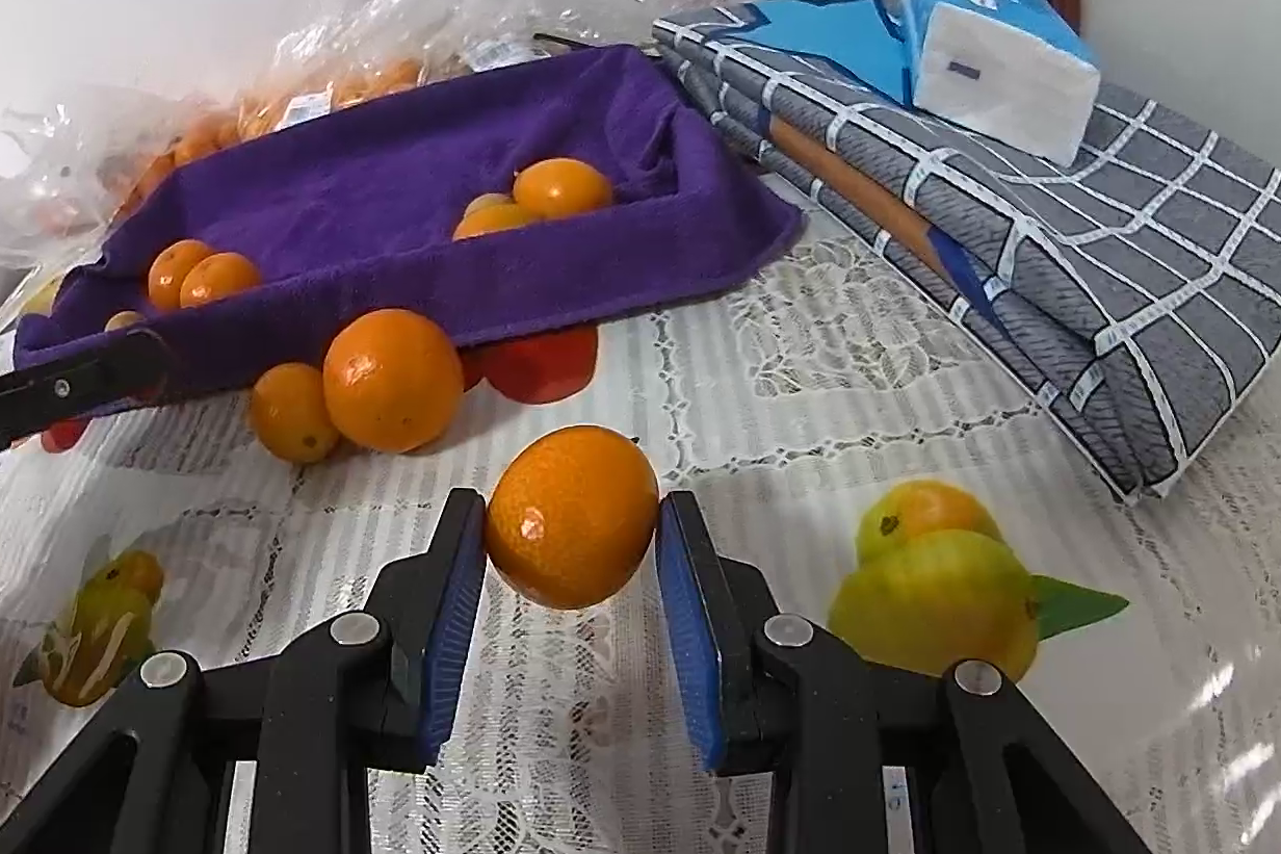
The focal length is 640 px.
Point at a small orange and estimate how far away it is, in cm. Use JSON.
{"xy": [574, 514], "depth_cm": 10.6}
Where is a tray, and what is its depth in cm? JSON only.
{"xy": [394, 180], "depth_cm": 34.6}
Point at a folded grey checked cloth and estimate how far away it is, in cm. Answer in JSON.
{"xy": [1080, 221], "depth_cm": 18.1}
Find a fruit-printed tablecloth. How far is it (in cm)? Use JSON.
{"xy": [768, 367], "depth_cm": 19.1}
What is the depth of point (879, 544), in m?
0.139
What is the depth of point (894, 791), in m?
0.099
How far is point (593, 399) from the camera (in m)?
0.197
